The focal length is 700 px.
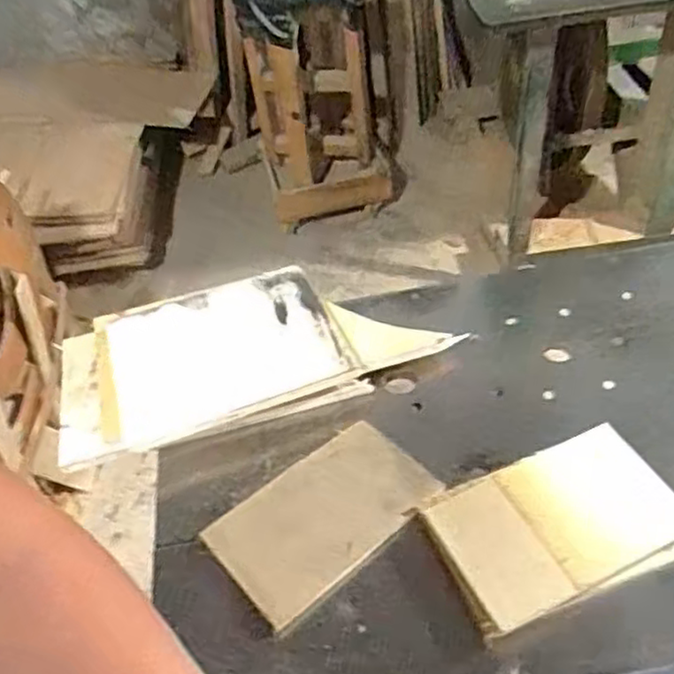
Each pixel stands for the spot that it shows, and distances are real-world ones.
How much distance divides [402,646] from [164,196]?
1.649 metres

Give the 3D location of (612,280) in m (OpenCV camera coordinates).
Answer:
(0.318, -0.065, 0.815)

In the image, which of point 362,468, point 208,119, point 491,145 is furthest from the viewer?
point 208,119

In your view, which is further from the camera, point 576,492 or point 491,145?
point 491,145

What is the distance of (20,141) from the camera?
6.629ft

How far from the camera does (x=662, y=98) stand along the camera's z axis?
5.000ft

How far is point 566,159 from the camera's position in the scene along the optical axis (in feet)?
5.459

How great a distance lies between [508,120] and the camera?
202.6 centimetres

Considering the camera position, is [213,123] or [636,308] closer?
[636,308]

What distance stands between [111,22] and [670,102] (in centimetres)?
169.4

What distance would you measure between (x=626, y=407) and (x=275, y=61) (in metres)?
1.519

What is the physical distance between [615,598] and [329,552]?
0.756ft

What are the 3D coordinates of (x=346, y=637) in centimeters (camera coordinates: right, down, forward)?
(0.7, 23.9, 56.4)

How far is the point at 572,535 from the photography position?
1.900 feet

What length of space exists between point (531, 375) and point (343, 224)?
1.349m

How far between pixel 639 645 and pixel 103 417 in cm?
52.8

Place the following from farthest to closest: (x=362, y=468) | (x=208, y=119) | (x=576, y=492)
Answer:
(x=208, y=119) → (x=362, y=468) → (x=576, y=492)

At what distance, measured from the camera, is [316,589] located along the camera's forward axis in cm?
58.3

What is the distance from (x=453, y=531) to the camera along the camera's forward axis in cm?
59.8

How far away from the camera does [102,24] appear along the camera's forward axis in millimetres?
2259

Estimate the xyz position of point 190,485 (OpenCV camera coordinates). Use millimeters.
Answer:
(-145, 146, 696)

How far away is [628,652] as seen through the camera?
534mm

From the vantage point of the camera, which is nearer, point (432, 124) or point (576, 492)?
point (576, 492)
